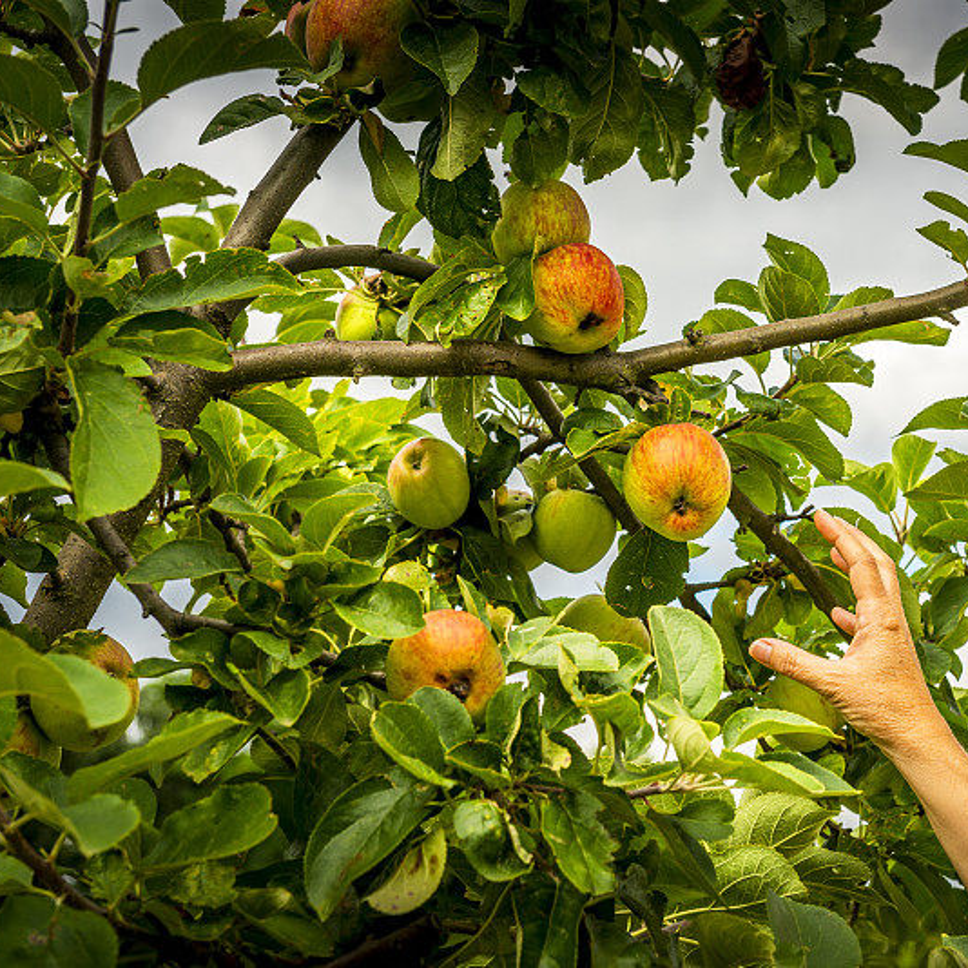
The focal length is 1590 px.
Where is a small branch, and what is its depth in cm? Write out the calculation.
Position in the image: (588, 463)
Endpoints: (524, 379), (637, 530)
Size in the image = sqrt((637 - 524)**2 + (530 - 379)**2) = 189 px
Physical size ~ 13.6 cm
Distance = focal length * physical size / size in the image = 1590 * 13.6 / 189 = 114.4 cm
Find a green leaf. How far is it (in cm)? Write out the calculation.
Position in the image: (153, 751)
Endpoints: (67, 791), (227, 715)
Size in the image = sqrt((227 - 67)**2 + (791 - 715)**2) = 177 px
Physical size ~ 7.9 cm
Distance = focal length * physical size / size in the image = 1590 * 7.9 / 177 = 71.0 cm
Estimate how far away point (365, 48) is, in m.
1.01
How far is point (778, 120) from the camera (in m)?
1.21
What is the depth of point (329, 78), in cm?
102.9
